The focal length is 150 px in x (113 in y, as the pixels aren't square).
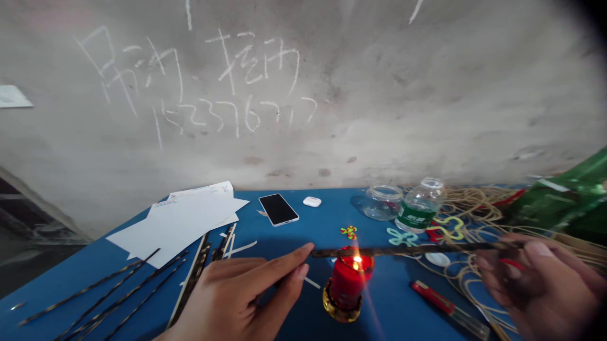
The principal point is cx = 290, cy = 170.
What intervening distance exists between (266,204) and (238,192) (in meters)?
0.181

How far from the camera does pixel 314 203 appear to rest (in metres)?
0.476

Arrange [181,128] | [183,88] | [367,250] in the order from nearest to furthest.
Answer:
[367,250] → [183,88] → [181,128]

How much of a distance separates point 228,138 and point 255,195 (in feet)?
0.949

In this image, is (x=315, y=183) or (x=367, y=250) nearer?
(x=367, y=250)

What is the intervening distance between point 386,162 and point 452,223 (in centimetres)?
28.8

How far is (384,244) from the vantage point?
1.085ft

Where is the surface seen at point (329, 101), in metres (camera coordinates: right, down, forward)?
(0.115, -0.273, 0.442)

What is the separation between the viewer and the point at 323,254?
0.505 ft

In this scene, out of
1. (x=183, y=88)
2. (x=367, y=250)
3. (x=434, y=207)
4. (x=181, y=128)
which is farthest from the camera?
(x=181, y=128)

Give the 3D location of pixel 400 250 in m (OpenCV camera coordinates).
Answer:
(0.115, 0.112, 0.155)

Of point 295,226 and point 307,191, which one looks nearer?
point 295,226

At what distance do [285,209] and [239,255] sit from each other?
18.4 cm

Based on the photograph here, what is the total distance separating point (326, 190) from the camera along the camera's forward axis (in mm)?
592

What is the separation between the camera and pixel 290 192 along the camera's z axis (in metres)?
0.578

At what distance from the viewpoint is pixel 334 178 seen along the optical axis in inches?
23.59

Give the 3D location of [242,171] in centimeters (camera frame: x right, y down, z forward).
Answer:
(-19.1, 0.8, 58.3)

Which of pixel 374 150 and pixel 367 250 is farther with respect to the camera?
pixel 374 150

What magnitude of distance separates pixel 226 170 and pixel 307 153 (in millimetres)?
328

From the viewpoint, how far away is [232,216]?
436 mm

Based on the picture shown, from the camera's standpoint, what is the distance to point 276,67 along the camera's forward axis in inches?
15.74

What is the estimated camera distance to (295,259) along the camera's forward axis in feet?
0.477

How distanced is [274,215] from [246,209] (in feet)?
0.333
